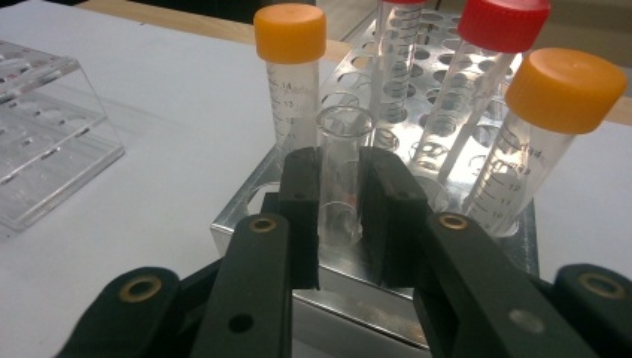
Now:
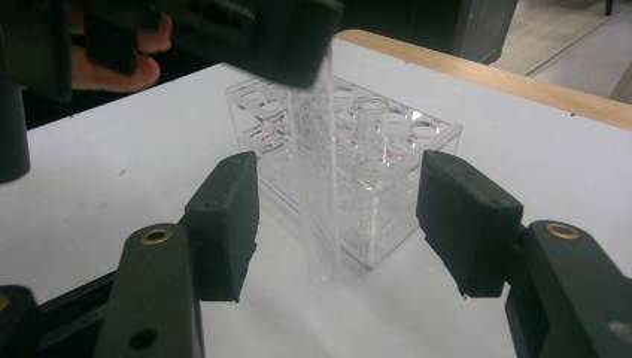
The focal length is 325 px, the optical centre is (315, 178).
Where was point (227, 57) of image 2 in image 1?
moved
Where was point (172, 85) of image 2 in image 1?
out of view
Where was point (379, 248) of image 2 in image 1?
[21, 207]
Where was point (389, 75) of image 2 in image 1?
[118, 38]
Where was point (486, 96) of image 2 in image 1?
[211, 46]
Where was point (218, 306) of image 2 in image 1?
out of view
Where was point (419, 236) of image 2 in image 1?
[93, 185]
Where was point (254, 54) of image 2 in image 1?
moved
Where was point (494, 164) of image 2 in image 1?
[195, 105]
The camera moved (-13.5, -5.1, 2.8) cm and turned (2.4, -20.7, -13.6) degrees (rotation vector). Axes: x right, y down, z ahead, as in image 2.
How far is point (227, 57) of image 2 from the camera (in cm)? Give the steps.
Same point in image 1: it moved, so can't triangulate
Estimated depth ~ 8.8 cm
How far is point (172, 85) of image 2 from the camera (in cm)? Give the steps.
Same point in image 1: out of view, so can't triangulate
Estimated depth ~ 42.5 cm
